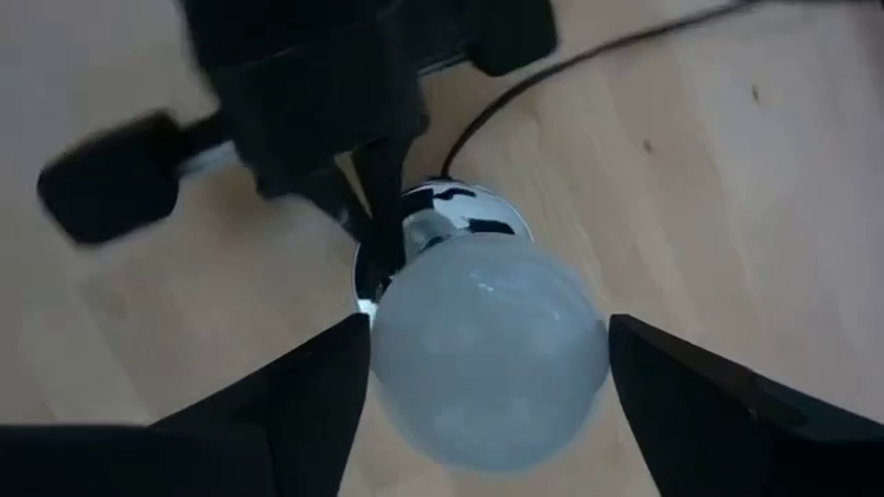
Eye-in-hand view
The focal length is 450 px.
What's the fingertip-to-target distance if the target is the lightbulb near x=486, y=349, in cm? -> 0.6 cm
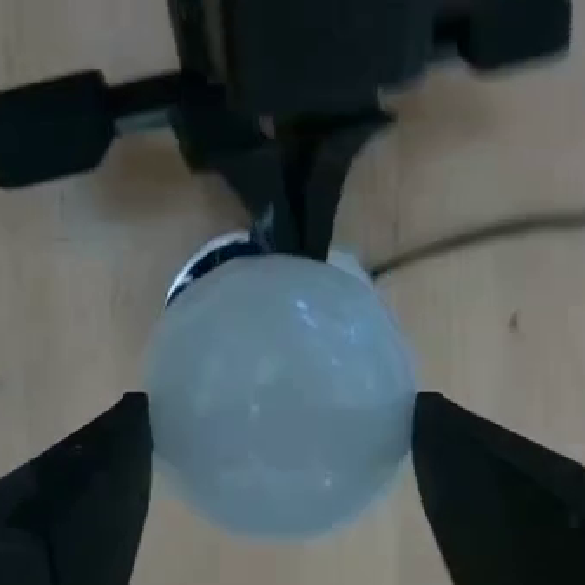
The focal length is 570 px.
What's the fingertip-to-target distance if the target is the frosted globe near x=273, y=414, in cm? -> 0.9 cm
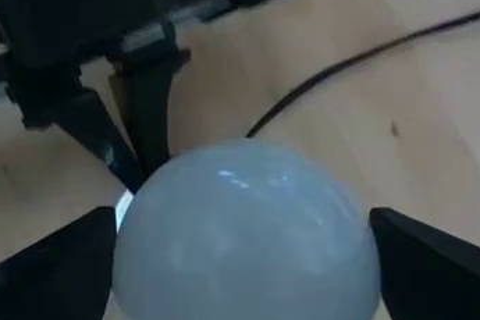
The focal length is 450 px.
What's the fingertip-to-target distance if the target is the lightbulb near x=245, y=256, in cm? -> 2.1 cm
